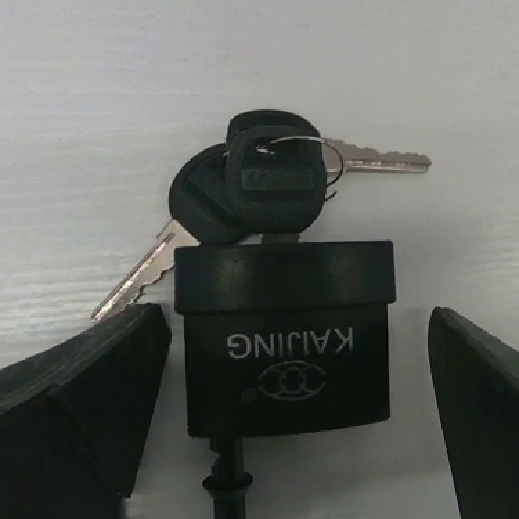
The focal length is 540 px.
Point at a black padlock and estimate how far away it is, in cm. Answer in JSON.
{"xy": [284, 319], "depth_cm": 13.1}
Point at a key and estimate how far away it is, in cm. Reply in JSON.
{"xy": [204, 220], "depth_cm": 14.6}
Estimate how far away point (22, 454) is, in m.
0.078
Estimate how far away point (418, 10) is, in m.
0.173
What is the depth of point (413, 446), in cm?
16.1
